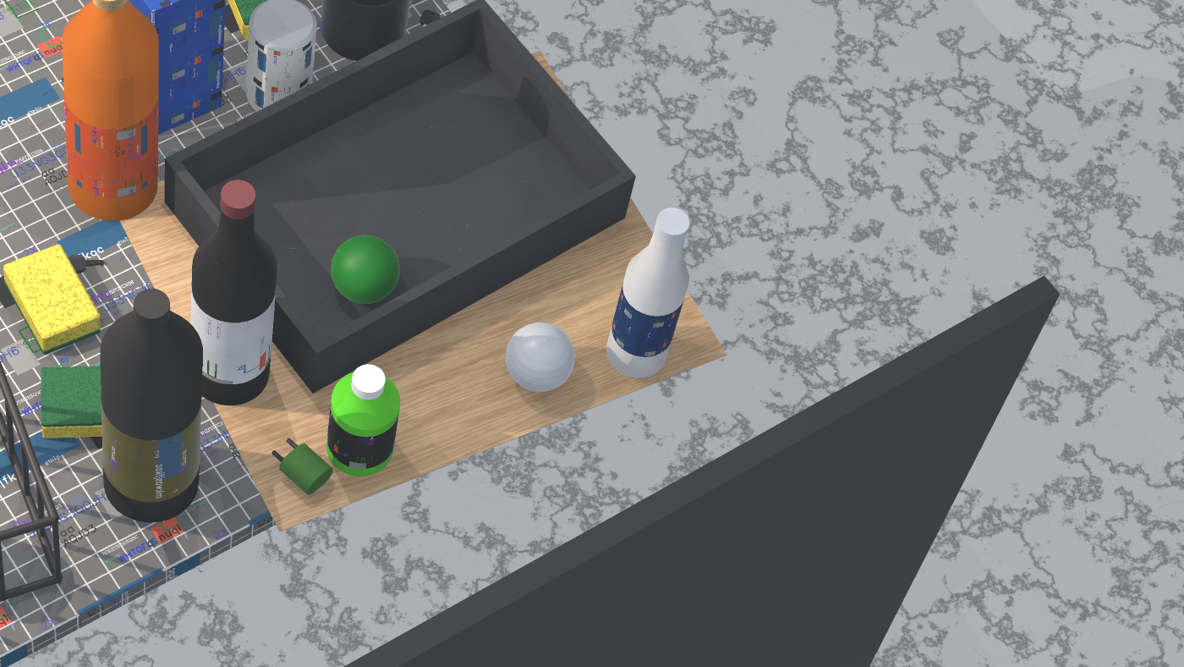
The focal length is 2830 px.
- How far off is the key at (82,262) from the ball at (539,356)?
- It comes to 46 centimeters.
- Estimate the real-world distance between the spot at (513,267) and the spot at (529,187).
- That's roughly 12 centimeters.
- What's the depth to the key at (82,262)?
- Maybe 274 centimeters.
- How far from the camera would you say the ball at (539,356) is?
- About 269 centimeters.
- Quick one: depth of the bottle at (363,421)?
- 259 centimeters or so.
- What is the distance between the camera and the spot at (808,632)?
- 260 centimeters or so.
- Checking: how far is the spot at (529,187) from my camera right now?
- 286 centimeters.
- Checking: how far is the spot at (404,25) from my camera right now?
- Around 291 centimeters.
